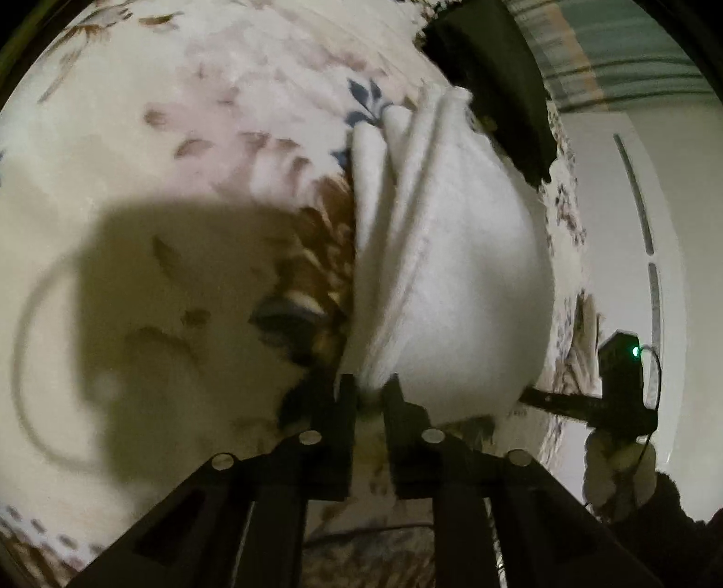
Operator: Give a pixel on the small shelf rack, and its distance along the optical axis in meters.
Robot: This image doesn't seem to have a small shelf rack in it.
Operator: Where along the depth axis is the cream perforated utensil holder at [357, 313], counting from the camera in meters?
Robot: I can't spot any cream perforated utensil holder.
